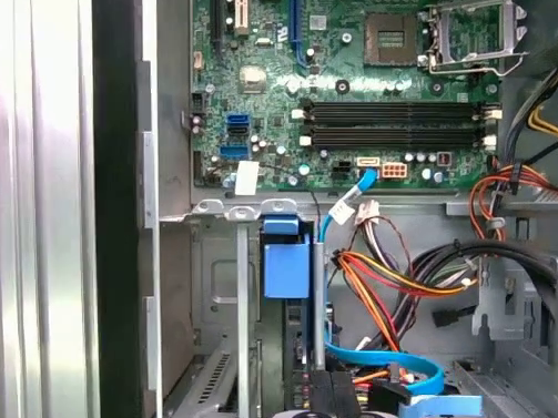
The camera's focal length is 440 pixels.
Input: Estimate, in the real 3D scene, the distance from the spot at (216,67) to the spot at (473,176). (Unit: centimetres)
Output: Around 22.4 centimetres, point to point.
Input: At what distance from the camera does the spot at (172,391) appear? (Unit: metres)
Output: Roughly 0.306 metres from the viewpoint.
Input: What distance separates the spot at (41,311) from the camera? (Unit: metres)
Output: Approximately 0.383 metres.
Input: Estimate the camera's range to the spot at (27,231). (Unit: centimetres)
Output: 38.3 centimetres, roughly.
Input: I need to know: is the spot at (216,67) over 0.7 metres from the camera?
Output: no
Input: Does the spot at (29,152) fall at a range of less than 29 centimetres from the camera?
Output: no
